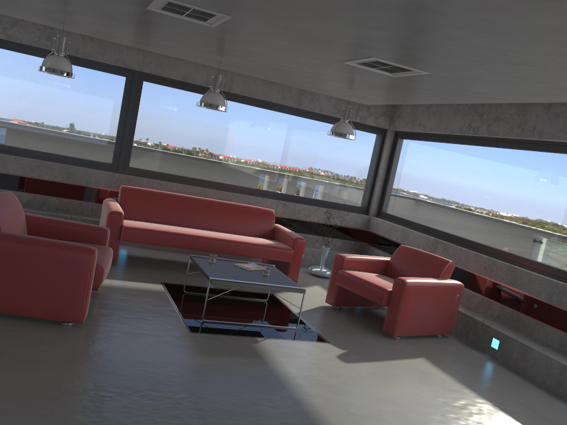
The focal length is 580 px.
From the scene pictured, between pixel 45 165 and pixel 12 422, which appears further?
pixel 45 165

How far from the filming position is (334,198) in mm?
9765

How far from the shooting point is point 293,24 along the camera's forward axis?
4.16 m

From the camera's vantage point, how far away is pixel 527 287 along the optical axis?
655 cm

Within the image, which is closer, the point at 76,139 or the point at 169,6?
the point at 169,6

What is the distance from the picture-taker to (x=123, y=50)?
8.04m

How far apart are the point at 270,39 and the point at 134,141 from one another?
4.14 meters

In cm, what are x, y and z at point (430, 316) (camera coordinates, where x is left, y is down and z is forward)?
(-164, 116, 644)

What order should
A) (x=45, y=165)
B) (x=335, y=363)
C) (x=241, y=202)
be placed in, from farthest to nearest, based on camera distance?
(x=241, y=202)
(x=45, y=165)
(x=335, y=363)

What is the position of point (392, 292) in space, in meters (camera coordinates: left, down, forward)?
(-1.18, 0.87, 6.23)

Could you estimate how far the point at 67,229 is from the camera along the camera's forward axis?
5475 millimetres

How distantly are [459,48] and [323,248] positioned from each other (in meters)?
5.18

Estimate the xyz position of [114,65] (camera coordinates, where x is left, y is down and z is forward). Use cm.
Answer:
(238, -207, 810)

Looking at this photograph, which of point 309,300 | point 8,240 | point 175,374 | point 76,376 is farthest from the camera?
point 309,300

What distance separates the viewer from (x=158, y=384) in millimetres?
3937

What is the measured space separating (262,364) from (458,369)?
2131 millimetres

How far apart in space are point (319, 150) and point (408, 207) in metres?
1.71

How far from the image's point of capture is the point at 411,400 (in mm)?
4602

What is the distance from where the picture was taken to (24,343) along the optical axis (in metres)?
4.15

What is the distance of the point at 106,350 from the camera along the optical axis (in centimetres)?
434

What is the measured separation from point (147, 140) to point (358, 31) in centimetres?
518

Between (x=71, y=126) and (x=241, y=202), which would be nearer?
(x=71, y=126)

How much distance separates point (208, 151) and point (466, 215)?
390 centimetres
